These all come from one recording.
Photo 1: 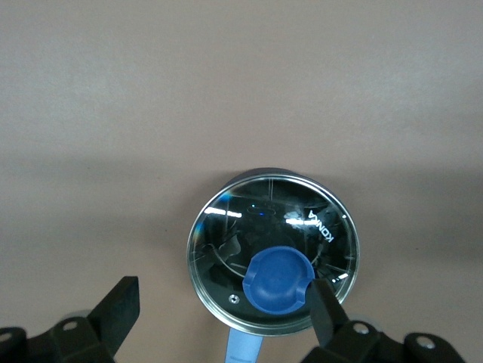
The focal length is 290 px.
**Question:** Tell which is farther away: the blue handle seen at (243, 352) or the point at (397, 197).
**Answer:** I'd go with the point at (397, 197).

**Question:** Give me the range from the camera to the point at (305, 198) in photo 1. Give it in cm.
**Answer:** The point at (305, 198) in photo 1 sits about 29cm away.

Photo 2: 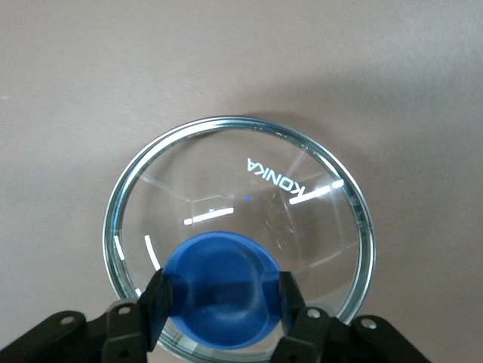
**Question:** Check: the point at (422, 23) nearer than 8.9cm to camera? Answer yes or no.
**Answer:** no

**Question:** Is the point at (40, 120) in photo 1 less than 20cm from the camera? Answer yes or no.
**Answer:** no

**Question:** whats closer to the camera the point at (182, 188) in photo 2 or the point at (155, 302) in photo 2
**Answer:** The point at (155, 302) in photo 2 sits closer.

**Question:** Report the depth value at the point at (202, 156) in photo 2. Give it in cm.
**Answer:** The depth is 20cm.

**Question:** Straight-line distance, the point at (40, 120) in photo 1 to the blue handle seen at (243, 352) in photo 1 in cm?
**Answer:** About 36cm, straight-line.

